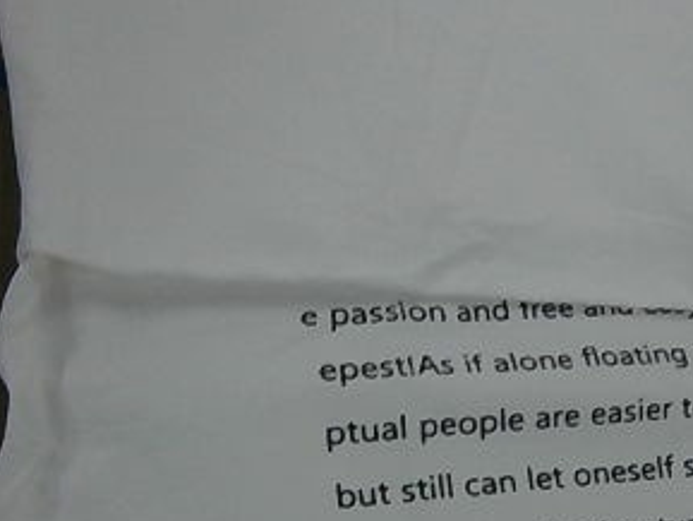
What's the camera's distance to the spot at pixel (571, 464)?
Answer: 0.39m
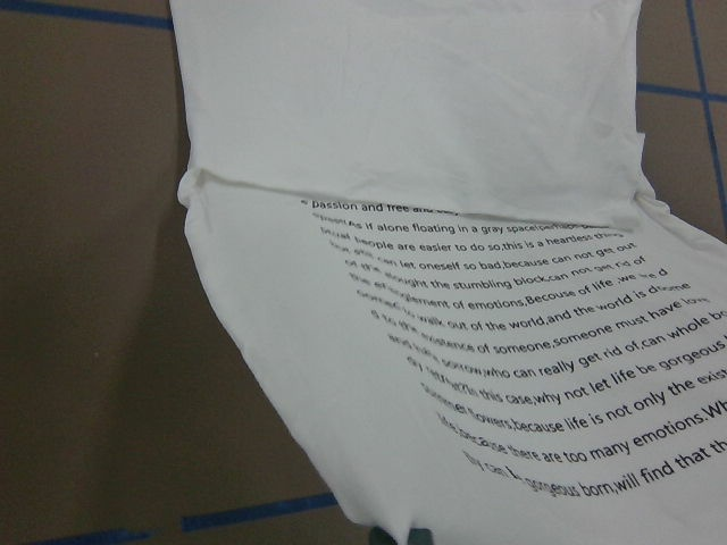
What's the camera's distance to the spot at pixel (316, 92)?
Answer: 0.48m
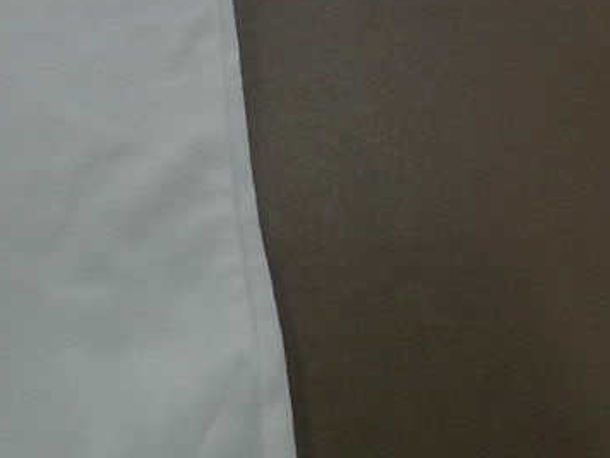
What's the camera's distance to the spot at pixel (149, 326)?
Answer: 0.20m
